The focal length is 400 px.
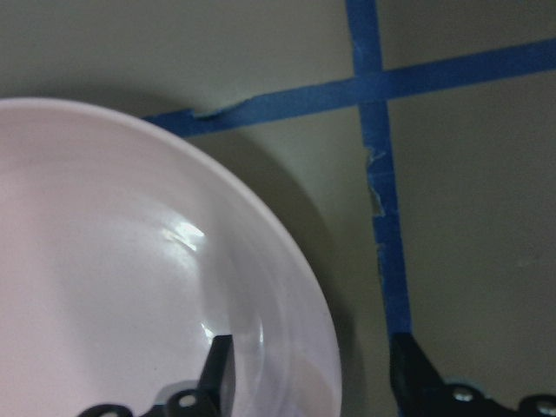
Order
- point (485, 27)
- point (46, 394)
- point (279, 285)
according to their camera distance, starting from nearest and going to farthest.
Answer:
point (485, 27) < point (279, 285) < point (46, 394)

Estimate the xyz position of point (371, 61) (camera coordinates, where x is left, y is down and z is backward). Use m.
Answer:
(-0.031, -0.051, -0.140)

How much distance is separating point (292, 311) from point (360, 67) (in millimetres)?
96

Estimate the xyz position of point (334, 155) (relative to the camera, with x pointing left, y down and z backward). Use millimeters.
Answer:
(-20, -19, -148)

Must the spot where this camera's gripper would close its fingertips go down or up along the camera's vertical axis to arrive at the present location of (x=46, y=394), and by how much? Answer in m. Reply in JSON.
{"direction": "down", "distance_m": 0.027}

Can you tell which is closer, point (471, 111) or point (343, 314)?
point (471, 111)

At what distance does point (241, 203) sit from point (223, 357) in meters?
0.054

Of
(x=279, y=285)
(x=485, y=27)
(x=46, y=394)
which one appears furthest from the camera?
(x=46, y=394)

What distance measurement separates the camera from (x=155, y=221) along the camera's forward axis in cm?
16.0

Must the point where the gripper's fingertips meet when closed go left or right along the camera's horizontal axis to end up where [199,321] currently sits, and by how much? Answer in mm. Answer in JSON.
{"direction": "left", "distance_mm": 46}

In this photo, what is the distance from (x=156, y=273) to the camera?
0.164m

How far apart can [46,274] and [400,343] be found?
0.472ft

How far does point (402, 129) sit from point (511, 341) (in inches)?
3.82

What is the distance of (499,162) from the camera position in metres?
0.145

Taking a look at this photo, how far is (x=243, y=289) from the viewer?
6.44 inches

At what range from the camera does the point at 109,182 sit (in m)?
0.155

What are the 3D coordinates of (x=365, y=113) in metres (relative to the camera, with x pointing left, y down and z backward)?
(-0.030, -0.034, -0.145)

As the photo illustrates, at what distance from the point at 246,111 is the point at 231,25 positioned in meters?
0.030

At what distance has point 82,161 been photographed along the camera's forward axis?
15.2cm

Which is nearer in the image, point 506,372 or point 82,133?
point 82,133

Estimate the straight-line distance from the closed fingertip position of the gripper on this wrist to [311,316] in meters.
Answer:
0.015

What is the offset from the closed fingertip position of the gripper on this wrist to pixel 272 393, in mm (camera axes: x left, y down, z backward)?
(16, 22, -14)

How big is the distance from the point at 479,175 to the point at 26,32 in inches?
6.81

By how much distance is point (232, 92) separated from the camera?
145 mm

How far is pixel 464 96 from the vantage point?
0.460 feet

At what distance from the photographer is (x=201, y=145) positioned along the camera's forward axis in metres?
0.151

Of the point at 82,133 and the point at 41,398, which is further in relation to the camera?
the point at 41,398
